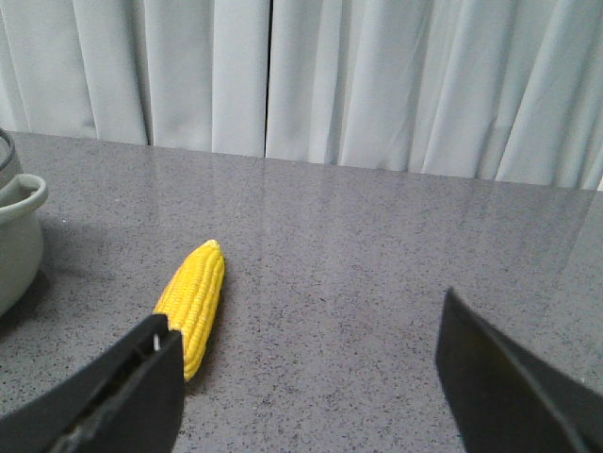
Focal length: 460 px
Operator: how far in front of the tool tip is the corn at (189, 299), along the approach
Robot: Ignoring sideways offset, the corn at (189, 299) is ahead of the fingertips along the tool axis by 235 mm.
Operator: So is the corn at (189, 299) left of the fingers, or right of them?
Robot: Relative to my fingers, the corn at (189, 299) is on my left.
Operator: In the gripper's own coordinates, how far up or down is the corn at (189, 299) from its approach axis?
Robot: The up/down move of the end effector in its own frame that lines it up with the corn at (189, 299) is 128 mm down.
